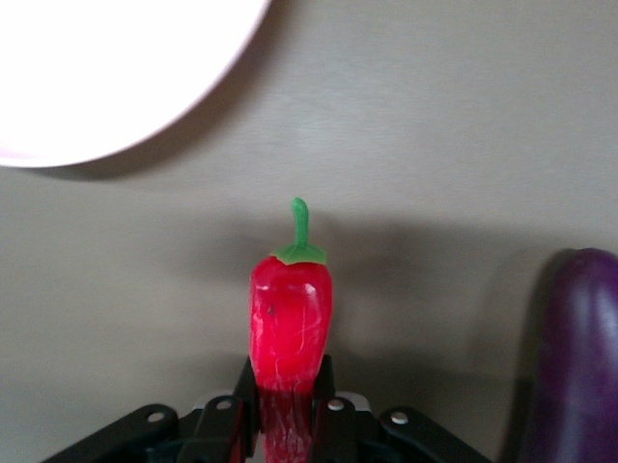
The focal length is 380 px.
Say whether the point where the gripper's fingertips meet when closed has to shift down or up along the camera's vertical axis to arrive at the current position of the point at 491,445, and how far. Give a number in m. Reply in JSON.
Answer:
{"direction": "down", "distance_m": 0.034}

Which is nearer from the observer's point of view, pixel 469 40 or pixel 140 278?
pixel 469 40

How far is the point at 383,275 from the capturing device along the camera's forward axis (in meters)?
0.16

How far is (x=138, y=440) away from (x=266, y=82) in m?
0.13

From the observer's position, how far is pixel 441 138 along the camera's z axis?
153 millimetres

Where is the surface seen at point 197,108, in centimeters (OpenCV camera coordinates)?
(-4.8, -5.4, 15.7)

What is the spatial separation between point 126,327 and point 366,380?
11.4cm

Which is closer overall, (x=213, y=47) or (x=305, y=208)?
(x=213, y=47)

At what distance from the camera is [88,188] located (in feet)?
0.54

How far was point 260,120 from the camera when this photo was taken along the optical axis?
15.6cm

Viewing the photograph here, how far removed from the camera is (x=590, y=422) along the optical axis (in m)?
0.13

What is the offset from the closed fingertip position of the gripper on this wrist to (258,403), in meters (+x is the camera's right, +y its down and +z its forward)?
(-0.009, -0.002, -0.030)

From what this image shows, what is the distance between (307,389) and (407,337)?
0.197 feet

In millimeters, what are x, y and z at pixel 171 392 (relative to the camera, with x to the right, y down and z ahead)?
(-67, 75, 178)

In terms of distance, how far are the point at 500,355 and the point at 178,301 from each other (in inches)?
5.76

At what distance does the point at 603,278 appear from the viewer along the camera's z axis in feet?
0.43

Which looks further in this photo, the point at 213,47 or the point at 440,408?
the point at 440,408

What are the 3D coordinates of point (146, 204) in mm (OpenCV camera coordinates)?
(-73, -14, 165)

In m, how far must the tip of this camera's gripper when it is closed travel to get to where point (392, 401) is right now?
0.05

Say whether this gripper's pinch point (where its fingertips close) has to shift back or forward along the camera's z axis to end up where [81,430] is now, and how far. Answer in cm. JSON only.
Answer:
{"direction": "forward", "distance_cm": 2.0}

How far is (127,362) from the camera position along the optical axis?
17.7 centimetres

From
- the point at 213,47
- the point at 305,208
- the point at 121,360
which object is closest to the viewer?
the point at 213,47

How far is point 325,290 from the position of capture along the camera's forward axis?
0.12 meters

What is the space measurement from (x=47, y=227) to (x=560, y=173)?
0.22 metres

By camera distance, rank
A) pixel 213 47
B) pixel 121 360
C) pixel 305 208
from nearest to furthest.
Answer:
pixel 213 47, pixel 305 208, pixel 121 360

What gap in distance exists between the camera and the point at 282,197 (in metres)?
0.16

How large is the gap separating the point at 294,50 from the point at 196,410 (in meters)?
0.14
